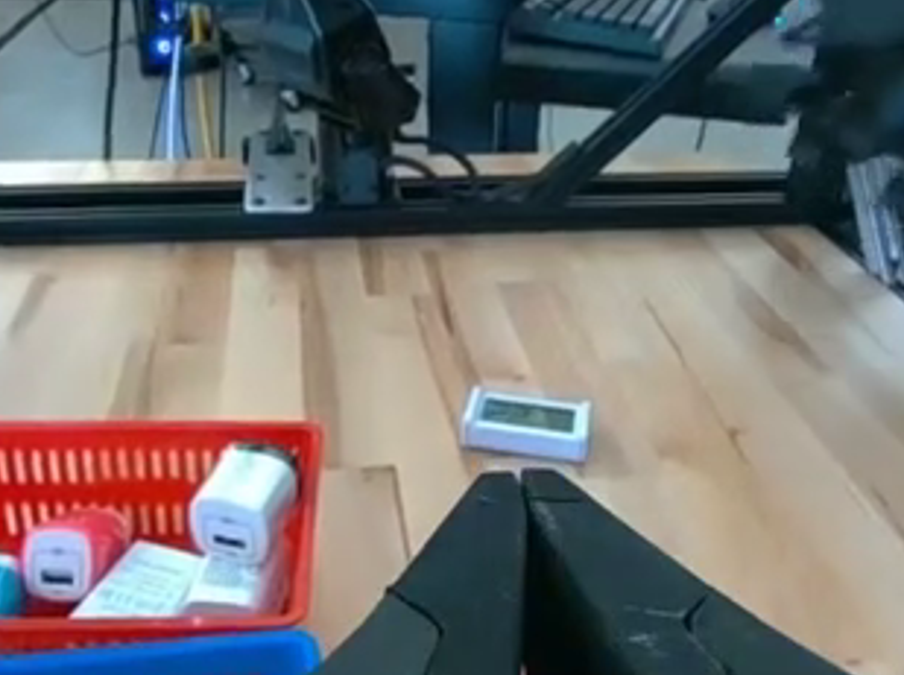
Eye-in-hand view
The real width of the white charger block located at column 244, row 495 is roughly 3.1 centimetres.
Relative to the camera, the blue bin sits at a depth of 28.8 centimetres.
